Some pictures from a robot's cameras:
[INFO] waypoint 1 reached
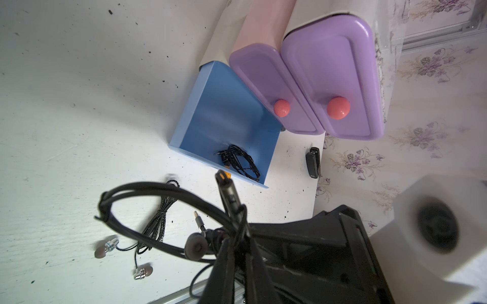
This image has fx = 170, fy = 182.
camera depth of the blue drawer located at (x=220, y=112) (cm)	30.8
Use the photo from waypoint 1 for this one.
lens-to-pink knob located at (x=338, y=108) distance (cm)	19.4
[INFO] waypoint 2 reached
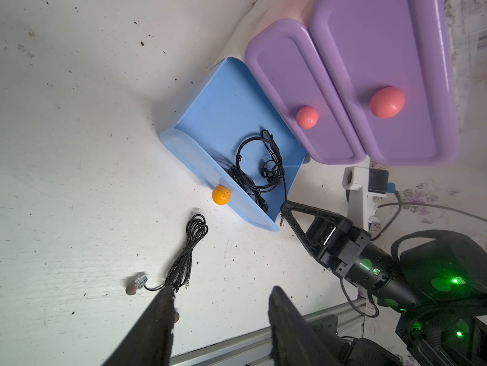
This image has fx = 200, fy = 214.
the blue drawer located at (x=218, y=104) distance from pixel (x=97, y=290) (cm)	25.0
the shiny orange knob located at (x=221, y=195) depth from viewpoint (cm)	24.7
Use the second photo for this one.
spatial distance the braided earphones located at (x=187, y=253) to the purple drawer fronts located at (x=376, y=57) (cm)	26.4
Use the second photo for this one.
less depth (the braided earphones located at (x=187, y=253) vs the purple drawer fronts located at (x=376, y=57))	purple drawer fronts
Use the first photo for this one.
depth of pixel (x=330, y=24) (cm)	13.0
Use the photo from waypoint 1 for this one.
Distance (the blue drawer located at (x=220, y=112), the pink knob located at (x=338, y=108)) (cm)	18.7
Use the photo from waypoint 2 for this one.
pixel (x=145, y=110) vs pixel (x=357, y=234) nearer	pixel (x=145, y=110)
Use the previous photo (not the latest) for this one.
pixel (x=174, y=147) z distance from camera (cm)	22.9
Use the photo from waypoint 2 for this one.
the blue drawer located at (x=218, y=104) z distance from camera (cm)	27.9
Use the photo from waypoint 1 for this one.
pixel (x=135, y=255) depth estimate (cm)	23.4
